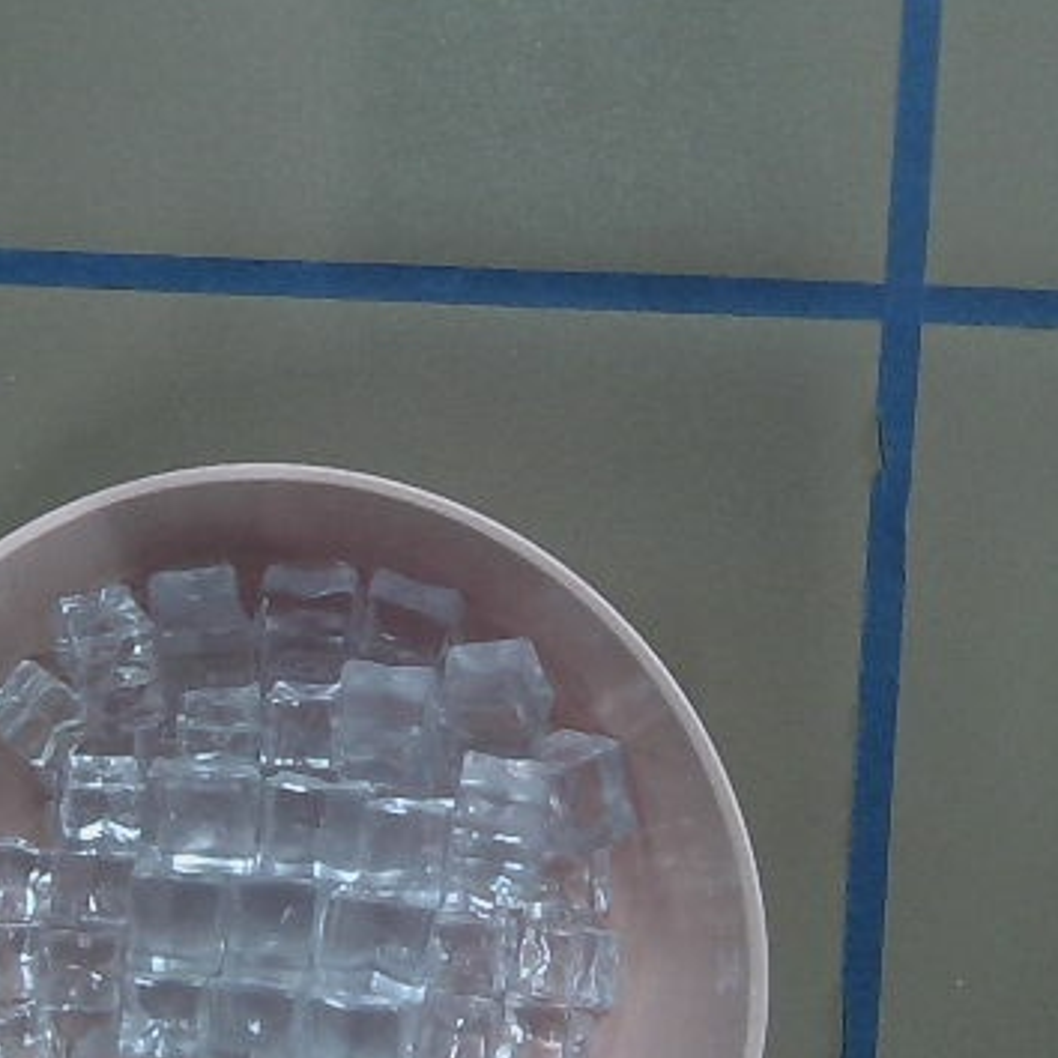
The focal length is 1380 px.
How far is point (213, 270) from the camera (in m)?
0.383
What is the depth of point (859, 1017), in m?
0.363
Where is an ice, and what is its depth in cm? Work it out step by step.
Position in the image: (410, 620)
Endpoints: (364, 610), (455, 637)
Size in pixels = √((455 - 364)² + (637 - 610)²) = 95 px
Physical size ≈ 2.3 cm
Distance = focal length · physical size / size in pixels = 1380 · 2.3 / 95 = 33.4 cm
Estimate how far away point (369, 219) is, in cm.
37.9
